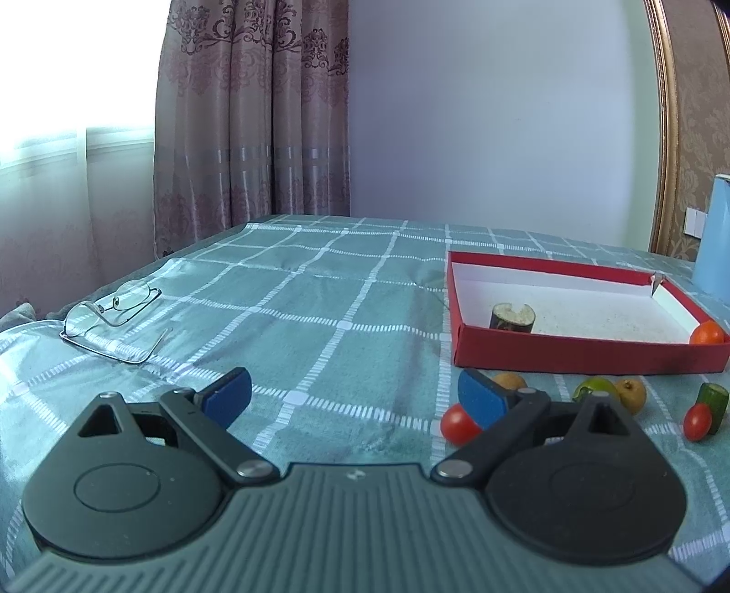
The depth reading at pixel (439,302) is 34 cm.
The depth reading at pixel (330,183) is 136 cm.
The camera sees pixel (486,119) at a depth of 106 cm.
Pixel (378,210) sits 139 cm from the camera.
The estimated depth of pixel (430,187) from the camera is 125 cm.
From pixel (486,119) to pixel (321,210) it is 73 cm.
